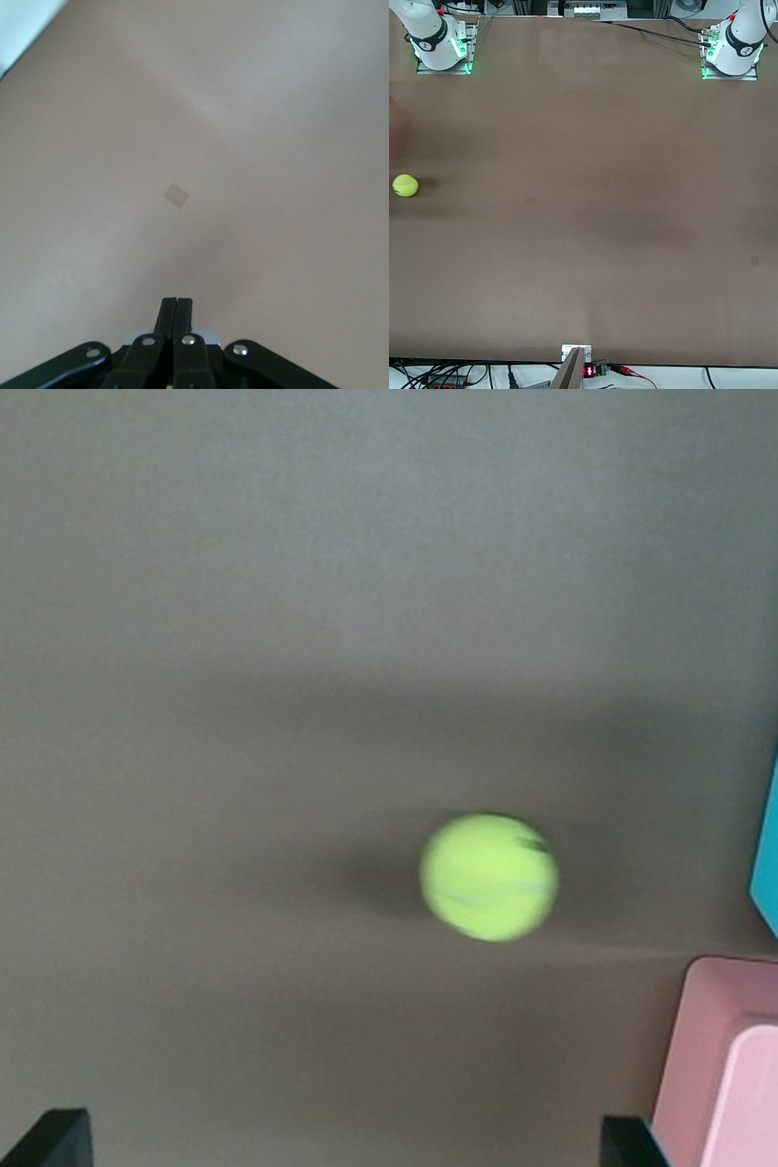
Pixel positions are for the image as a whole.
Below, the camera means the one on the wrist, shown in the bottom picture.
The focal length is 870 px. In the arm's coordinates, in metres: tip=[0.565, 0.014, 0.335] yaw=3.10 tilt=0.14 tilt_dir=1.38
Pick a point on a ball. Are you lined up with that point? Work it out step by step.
Ball: pixel (488, 877)
Where the gripper would land: (397, 776)
Offset right in the image ≈ 0.048 m
Offset up in the image ≈ -0.043 m
Image right, in the arm's axes = (cos(yaw), sin(yaw)) = (cos(3.10), sin(3.10)) = (-0.999, 0.042)
Image up, in the arm's axes = (-sin(yaw), cos(yaw)) = (-0.042, -0.999)
Move = offset right × image right + offset up × image up = 0.048 × (-0.999, 0.042) + (-0.043) × (-0.042, -0.999) = (-0.046, 0.045) m
Goal = tip + move = (0.565, 0.014) + (-0.046, 0.045) = (0.519, 0.059) m
Length of the move = √((-0.046)² + 0.045²) = 0.064 m
Lined up (within 0.02 m)? 0.064 ≥ 0.02, so no
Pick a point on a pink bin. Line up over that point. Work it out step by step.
Pink bin: pixel (696, 1065)
Where the gripper would land: (397, 776)
Offset right in the image ≈ 0.165 m
Offset up in the image ≈ -0.156 m
Image right, in the arm's axes = (cos(yaw), sin(yaw)) = (cos(3.10), sin(3.10)) = (-0.999, 0.042)
Image up, in the arm's axes = (-sin(yaw), cos(yaw)) = (-0.042, -0.999)
Move = offset right × image right + offset up × image up = 0.165 × (-0.999, 0.042) + (-0.156) × (-0.042, -0.999) = (-0.158, 0.163) m
Goal = tip + move = (0.565, 0.014) + (-0.158, 0.163) = (0.407, 0.177) m
Length of the move = √((-0.158)² + 0.163²) = 0.227 m
Already lined up (within 0.02 m)? 0.227 ≥ 0.02, so no
